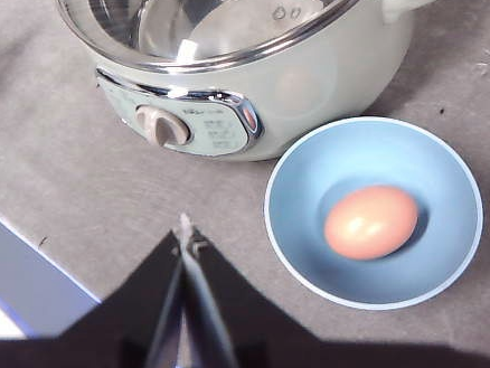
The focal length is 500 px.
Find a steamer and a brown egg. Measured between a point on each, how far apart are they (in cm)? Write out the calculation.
Steamer: at (344, 55), depth ≈ 30.0 cm
Brown egg: at (370, 220), depth ≈ 31.2 cm
Offset across the image ≈ 10.2 cm
Depth offset = 31.2 − 30.0 = 1.2 cm
Straight-line distance = √(offset across the image² + depth offset²) = √(10.2² + 1.2²) = 10.3 cm
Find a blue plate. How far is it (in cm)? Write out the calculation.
Location: (310, 235)
Opposite edges: (343, 304), (404, 122)
Size in the image = √((404 − 343)² + (304 − 122)²) = 192 px
Real size ≈ 12.0 cm
Depth = focal length × real size / size in the image = 500 × 12.0 / 192 = 31.2 cm
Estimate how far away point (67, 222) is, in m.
0.43
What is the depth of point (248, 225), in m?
0.38
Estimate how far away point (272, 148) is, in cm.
35.2
